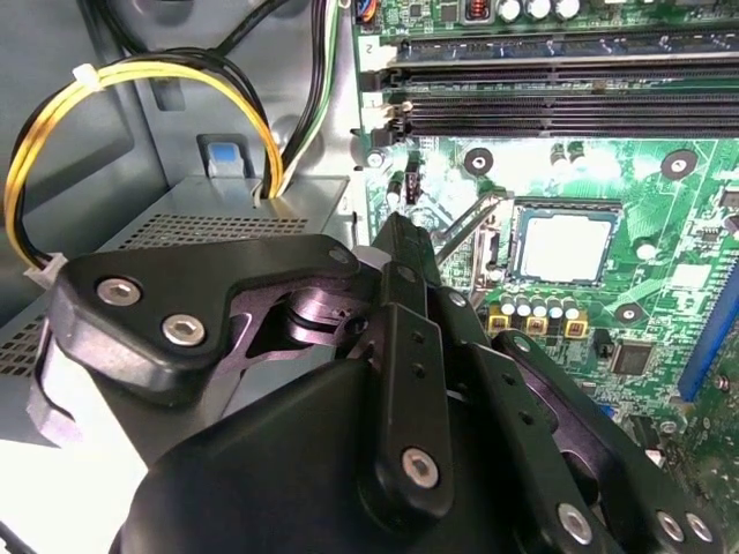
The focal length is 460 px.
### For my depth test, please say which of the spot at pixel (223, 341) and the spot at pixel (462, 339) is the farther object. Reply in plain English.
When the spot at pixel (223, 341) and the spot at pixel (462, 339) are compared by camera distance, the farther is the spot at pixel (462, 339).

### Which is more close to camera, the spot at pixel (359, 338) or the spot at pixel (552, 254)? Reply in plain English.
When the spot at pixel (359, 338) and the spot at pixel (552, 254) are compared by distance to the camera, the closer is the spot at pixel (359, 338).

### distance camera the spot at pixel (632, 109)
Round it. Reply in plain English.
The spot at pixel (632, 109) is at a depth of 16 centimeters.

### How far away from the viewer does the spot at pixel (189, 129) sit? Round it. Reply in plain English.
The distance from the camera to the spot at pixel (189, 129) is 22 centimeters.

